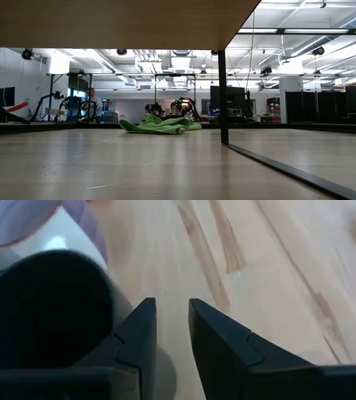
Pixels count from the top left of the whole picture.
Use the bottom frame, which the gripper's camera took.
Must the end effector translate rightward to align with the black cup at (30, 323)?
Options: Yes | No
=> No
How far is the black cup at (30, 323) from me, looking through this camera?
Options: 267mm | 143mm
=> 143mm
Figure out if the end effector must move up or down in its own image frame to point at the black cup at (30, 323).
Options: up | down
=> down
